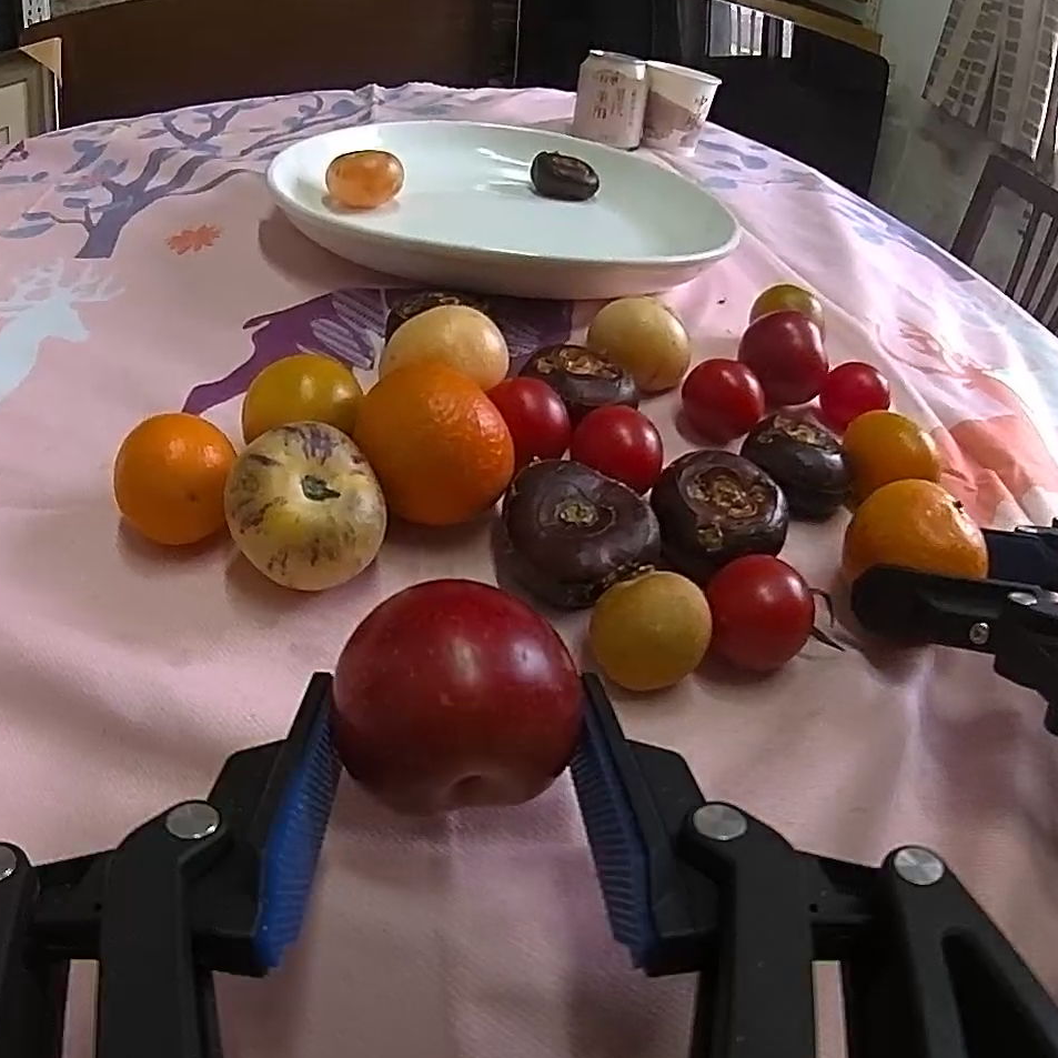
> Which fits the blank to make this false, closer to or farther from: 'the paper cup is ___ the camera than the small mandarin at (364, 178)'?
Closer to
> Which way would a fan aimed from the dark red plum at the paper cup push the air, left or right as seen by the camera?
Right
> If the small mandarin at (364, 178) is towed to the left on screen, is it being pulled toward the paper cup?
No
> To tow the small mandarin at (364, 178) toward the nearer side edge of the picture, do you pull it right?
No
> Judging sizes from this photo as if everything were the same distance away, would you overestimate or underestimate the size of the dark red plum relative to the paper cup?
Overestimate
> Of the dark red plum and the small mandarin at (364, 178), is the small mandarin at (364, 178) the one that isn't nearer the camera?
Yes
